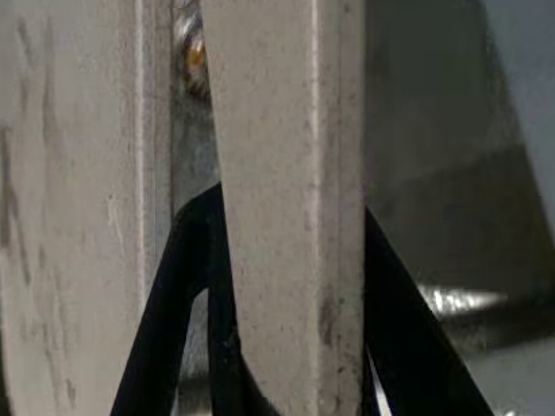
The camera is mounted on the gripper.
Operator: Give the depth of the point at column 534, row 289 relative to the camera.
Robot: Around 44.1 cm.
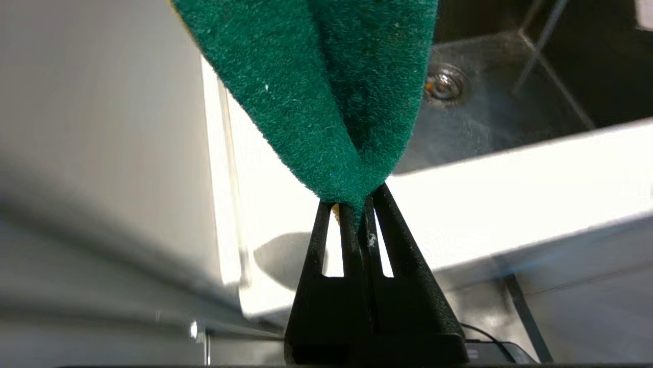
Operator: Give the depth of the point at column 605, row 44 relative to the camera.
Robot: Around 59.5 cm.
